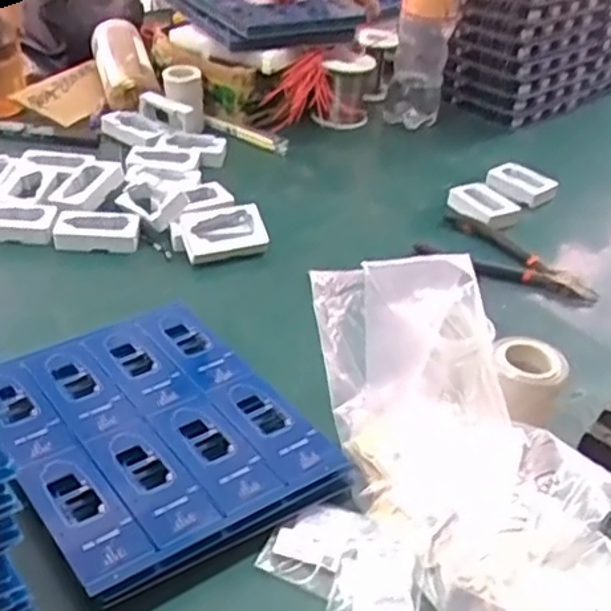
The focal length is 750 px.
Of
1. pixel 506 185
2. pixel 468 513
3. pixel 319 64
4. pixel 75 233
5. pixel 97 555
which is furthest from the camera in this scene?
pixel 319 64

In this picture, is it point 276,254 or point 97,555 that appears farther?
point 276,254

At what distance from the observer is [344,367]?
50.0 cm

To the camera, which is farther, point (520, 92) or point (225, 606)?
point (520, 92)

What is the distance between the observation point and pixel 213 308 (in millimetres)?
609

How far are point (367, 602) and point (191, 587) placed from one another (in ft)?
0.30

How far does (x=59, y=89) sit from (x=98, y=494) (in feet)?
1.94

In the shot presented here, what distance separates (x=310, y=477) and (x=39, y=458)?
15.1 centimetres

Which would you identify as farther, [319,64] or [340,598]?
[319,64]

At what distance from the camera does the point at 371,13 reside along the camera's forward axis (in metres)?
1.23

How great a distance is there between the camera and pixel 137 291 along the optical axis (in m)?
0.62

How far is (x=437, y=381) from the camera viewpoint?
0.43 meters

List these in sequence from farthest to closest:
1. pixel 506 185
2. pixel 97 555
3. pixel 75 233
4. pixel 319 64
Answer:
pixel 319 64
pixel 506 185
pixel 75 233
pixel 97 555

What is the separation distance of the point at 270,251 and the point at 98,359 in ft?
0.73

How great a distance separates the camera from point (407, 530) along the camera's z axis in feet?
1.32

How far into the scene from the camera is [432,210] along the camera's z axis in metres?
0.76

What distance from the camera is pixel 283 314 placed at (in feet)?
1.95

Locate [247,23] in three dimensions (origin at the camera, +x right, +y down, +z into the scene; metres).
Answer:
(-0.061, -0.283, 0.808)

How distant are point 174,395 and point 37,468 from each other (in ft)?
0.31

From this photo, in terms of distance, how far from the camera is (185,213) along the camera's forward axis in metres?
0.65

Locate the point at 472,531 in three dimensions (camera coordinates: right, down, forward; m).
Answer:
(0.085, 0.115, 0.371)

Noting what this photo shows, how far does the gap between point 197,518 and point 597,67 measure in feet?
2.98

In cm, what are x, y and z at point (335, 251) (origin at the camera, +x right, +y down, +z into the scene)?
(2.5, -4.5, 66.8)
